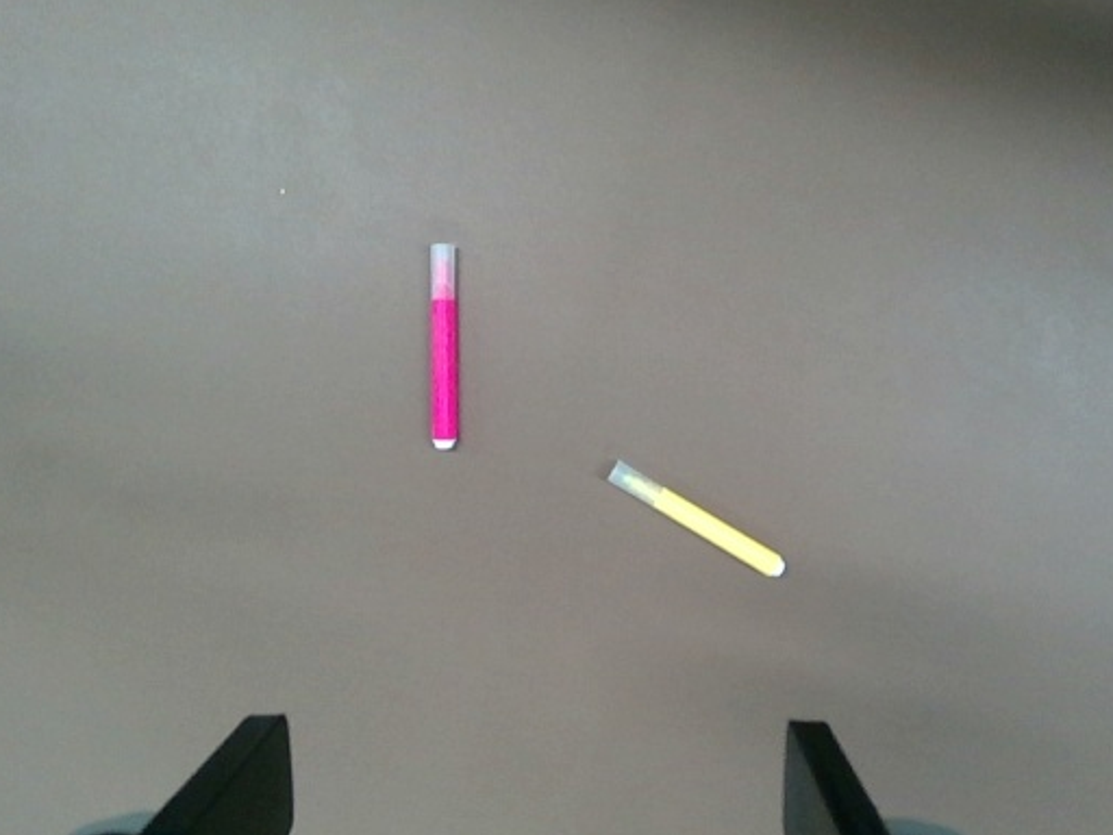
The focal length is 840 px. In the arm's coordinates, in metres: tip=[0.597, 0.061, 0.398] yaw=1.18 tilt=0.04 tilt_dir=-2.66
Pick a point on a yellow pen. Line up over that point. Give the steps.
Yellow pen: at (644, 488)
Where the gripper would land: (597, 469)
Gap right in the picture ≈ 0.031 m
Gap up in the picture ≈ -0.012 m
Picture right, in the arm's axes = (cos(yaw), sin(yaw)) = (cos(1.18), sin(1.18)) = (0.381, 0.925)
Picture up, in the arm's axes = (-sin(yaw), cos(yaw)) = (-0.925, 0.381)
Move = gap right × picture right + gap up × picture up = 0.031 × (0.381, 0.925) + (-0.012) × (-0.925, 0.381) = (0.023, 0.024) m
New position = tip + move = (0.597, 0.061) + (0.023, 0.024) = (0.620, 0.085) m
Distance to move = √(0.023² + 0.024²) = 0.033 m
Lined up to begin with (within 0.02 m)? 0.033 ≥ 0.02, so no
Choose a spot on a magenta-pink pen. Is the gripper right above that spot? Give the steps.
Magenta-pink pen: at (446, 253)
Where the gripper would land: (597, 469)
Gap right in the picture ≈ -0.096 m
Gap up in the picture ≈ 0.143 m
Picture right, in the arm's axes = (cos(yaw), sin(yaw)) = (cos(1.18), sin(1.18)) = (0.381, 0.925)
Picture up, in the arm's axes = (-sin(yaw), cos(yaw)) = (-0.925, 0.381)
Move = gap right × picture right + gap up × picture up = -0.096 × (0.381, 0.925) + 0.143 × (-0.925, 0.381) = (-0.169, -0.034) m
New position = tip + move = (0.597, 0.061) + (-0.169, -0.034) = (0.428, 0.027) m
Distance to move = √((-0.169)² + (-0.034)²) = 0.172 m
Lined up (within 0.02 m)? 0.172 ≥ 0.02, so no
